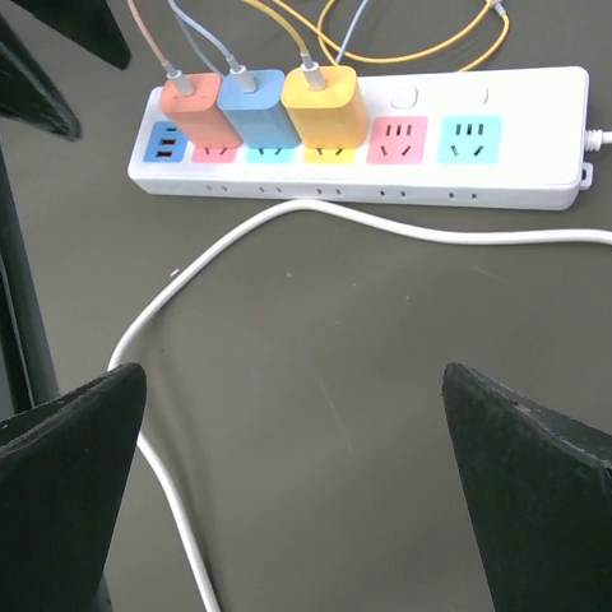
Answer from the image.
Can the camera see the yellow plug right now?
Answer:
Yes
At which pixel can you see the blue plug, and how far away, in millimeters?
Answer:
(258, 109), 291 millimeters
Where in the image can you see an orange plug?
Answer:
(200, 112)
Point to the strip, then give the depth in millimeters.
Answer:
(534, 89), 283 millimeters
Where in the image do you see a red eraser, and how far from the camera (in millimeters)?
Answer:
I don't see a red eraser.
